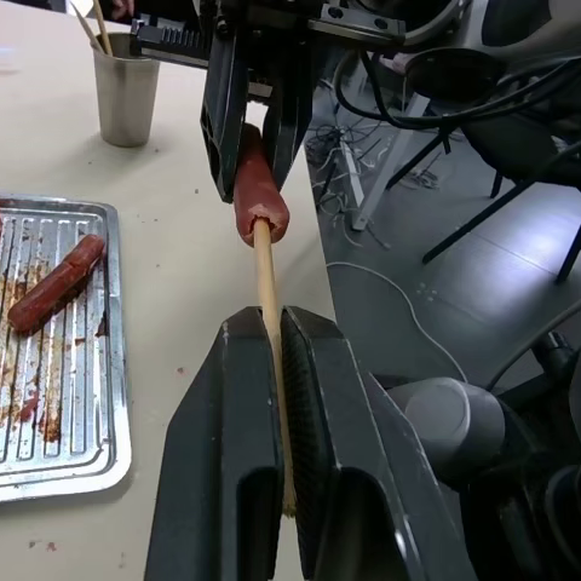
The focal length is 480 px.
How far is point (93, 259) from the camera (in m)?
0.32
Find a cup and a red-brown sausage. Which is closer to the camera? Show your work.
Cup: at (126, 79), depth: about 40.8 cm
Red-brown sausage: at (40, 299), depth: about 28.1 cm
Compare the depths: 28.1 < 40.8
Answer: red-brown sausage
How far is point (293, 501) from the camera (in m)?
0.07
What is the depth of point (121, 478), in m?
0.22
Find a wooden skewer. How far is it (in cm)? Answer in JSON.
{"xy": [266, 281], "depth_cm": 11.2}
